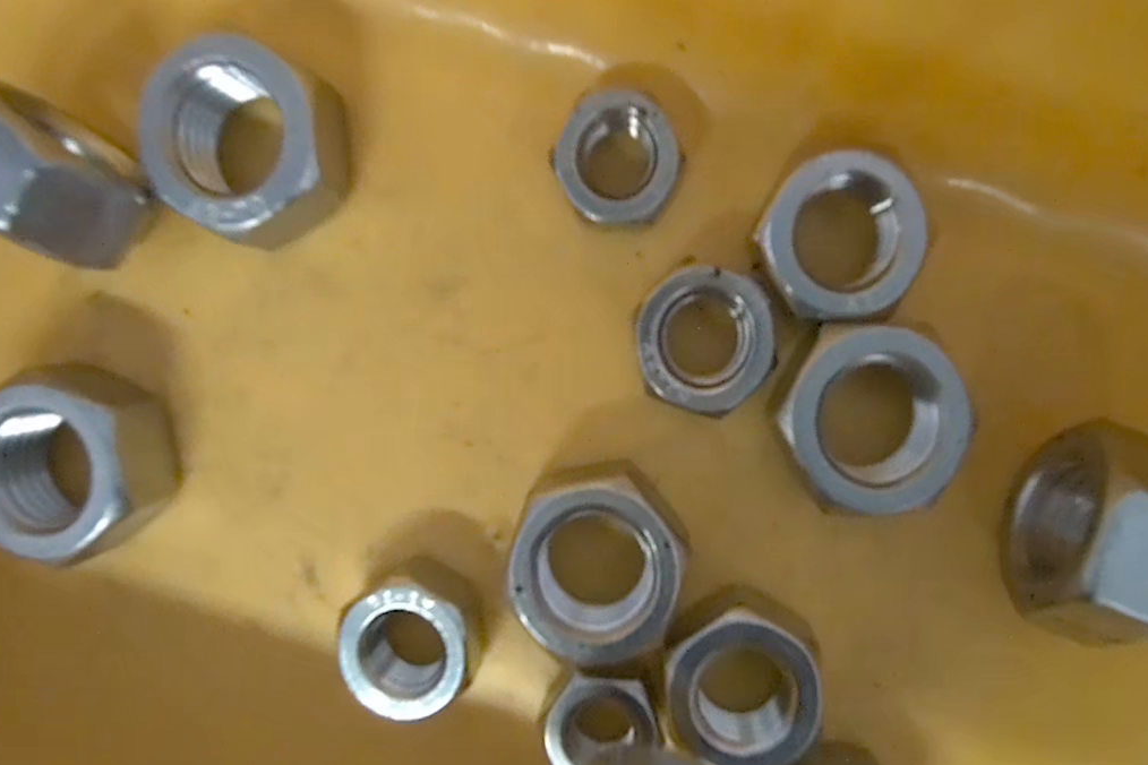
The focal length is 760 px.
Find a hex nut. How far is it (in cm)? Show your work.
Position in the image: (48, 526)
Opposite edges: (44, 368), (86, 556)
Span in the image = √((86 − 44)² + (556 − 368)²) = 193 px
Actual span ≈ 2.5 cm
Distance from the camera = focal length × actual span / span in the image = 760 × 2.5 / 193 = 9.8 cm
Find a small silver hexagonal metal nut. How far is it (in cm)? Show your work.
Position in the image: (599, 635)
Opposite edges: (575, 664), (617, 464)
Span in the image = √((617 − 575)² + (664 − 464)²) = 204 px
Actual span ≈ 2.7 cm
Distance from the camera = focal length × actual span / span in the image = 760 × 2.7 / 204 = 10.1 cm
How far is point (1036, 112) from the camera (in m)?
0.10
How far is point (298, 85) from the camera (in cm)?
10.0
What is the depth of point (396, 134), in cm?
10.8
